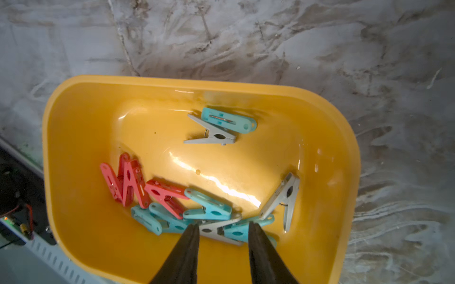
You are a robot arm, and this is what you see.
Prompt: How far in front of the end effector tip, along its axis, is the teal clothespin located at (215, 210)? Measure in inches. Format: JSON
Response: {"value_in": 2.4}

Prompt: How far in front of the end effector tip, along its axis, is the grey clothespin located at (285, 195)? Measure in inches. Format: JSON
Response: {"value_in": 2.2}

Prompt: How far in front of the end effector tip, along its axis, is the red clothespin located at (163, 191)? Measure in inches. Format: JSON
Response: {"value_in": 3.0}

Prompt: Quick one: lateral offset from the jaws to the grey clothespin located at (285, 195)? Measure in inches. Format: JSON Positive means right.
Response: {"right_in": 2.3}

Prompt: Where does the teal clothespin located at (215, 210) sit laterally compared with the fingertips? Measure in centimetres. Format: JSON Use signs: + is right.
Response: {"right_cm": -1.0}

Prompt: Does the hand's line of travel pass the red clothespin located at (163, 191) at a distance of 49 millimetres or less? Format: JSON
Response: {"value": false}

